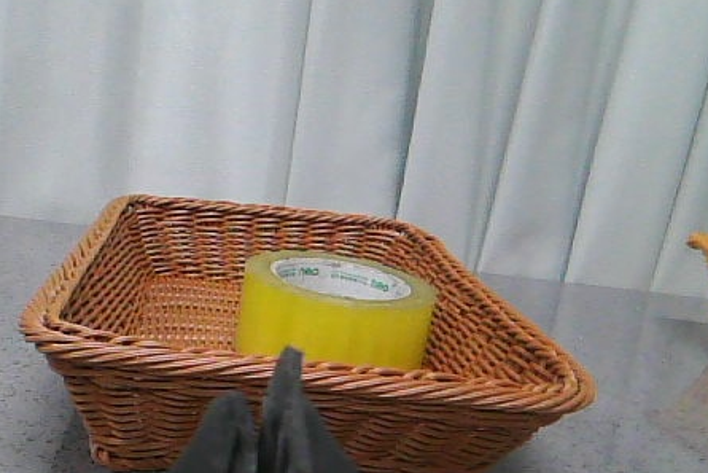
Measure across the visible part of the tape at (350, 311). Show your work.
Actual size ~ 10.4 cm
Edge pixels: (242, 298), (430, 319)
Apparent size = sqrt((430 - 242)**2 + (319 - 298)**2) = 189 px
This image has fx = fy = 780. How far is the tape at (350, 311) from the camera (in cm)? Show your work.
Depth = focal length * actual size / apparent size = 780 * 10.4 / 189 = 42.9 cm
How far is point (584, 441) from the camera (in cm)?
43.5
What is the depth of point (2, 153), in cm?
76.5
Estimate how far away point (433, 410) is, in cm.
30.8
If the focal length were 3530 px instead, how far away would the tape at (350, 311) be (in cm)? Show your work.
Depth = focal length * actual size / apparent size = 3530 * 10.4 / 189 = 194.2 cm
